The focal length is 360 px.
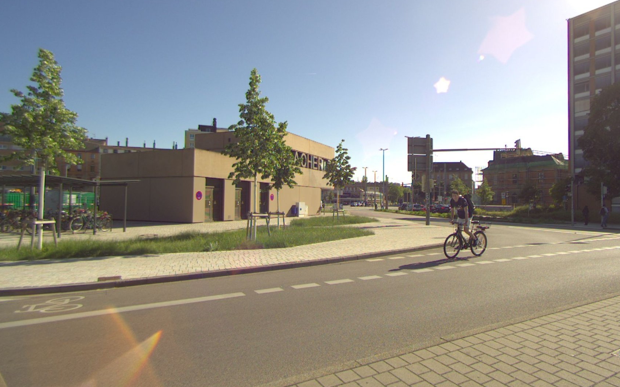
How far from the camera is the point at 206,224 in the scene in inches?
833

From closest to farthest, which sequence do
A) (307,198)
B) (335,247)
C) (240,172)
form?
(335,247) < (240,172) < (307,198)

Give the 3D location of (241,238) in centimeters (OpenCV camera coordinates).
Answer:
(-222, 140, 1185)

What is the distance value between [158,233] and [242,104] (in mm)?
7077

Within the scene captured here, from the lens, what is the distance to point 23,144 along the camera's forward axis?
1153 cm

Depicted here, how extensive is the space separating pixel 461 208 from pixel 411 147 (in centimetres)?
1630

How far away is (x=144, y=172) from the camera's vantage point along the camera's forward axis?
24.9 m

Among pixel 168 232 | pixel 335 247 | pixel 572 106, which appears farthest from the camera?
pixel 572 106

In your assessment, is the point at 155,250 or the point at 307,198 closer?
the point at 155,250

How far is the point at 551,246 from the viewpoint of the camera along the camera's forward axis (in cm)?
1097

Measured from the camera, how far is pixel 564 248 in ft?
34.1

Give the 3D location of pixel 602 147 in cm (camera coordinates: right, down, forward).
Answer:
(3477, -524, 4100)

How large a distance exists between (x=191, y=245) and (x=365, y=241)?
5.55 meters

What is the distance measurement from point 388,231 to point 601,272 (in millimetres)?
10335

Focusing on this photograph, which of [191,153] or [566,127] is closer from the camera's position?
[191,153]

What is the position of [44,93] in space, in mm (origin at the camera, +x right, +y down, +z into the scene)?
(-8014, -2907, 11302)

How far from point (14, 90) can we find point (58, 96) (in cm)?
118

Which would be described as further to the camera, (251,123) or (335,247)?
(251,123)

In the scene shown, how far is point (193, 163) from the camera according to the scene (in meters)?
23.0

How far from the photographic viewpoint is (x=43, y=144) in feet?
34.8

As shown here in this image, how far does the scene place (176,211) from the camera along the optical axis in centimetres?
2349

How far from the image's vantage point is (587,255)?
901 cm

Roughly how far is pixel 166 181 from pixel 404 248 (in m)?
18.1
